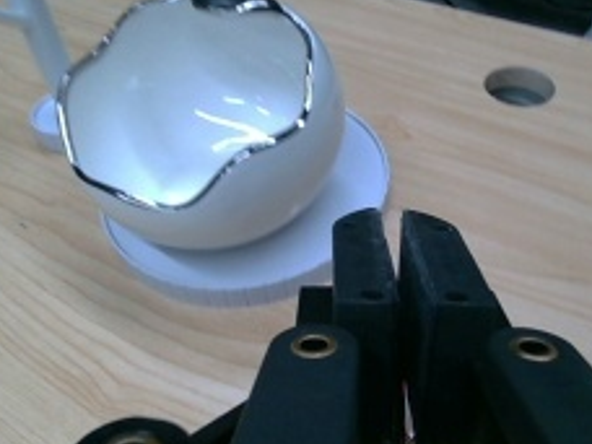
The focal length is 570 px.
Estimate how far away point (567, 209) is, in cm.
32.3
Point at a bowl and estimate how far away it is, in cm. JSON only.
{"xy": [201, 107], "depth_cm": 31.5}
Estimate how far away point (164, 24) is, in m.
0.293
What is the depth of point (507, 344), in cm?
7.3
